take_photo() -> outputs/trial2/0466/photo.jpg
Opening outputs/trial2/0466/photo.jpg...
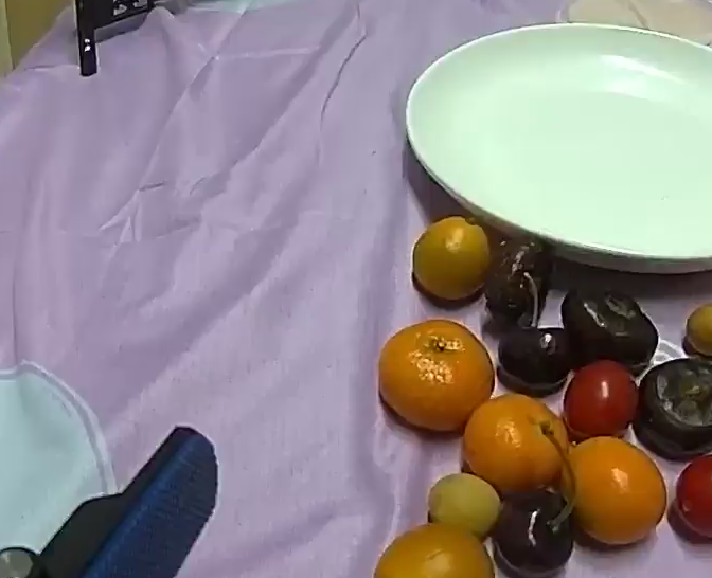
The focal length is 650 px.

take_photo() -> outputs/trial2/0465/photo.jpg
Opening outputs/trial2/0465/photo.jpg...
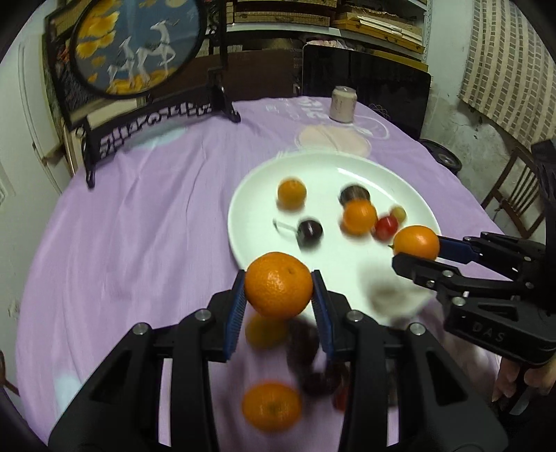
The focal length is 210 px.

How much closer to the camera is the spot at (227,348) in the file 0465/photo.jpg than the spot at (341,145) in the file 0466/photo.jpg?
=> 33.8 centimetres.
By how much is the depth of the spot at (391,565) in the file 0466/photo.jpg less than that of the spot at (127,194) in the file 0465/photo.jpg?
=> 9.0 centimetres.
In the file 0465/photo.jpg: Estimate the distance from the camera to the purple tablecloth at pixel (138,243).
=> Around 22.4 centimetres.
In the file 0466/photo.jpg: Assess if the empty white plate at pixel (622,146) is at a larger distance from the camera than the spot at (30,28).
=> No.
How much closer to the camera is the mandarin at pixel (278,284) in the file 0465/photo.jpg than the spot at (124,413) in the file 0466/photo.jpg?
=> 16.9 centimetres.
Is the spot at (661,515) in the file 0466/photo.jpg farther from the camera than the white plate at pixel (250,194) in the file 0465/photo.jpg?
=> No.
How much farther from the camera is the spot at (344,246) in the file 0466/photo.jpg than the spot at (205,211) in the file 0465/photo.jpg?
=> 7.1 centimetres.
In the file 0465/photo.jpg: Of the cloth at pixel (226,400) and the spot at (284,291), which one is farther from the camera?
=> The cloth at pixel (226,400).
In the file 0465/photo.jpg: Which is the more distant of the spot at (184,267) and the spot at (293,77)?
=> The spot at (293,77).
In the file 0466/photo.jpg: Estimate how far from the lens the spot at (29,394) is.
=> Around 28.4 centimetres.
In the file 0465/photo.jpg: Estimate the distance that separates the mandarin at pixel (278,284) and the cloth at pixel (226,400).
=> Around 12.6 centimetres.
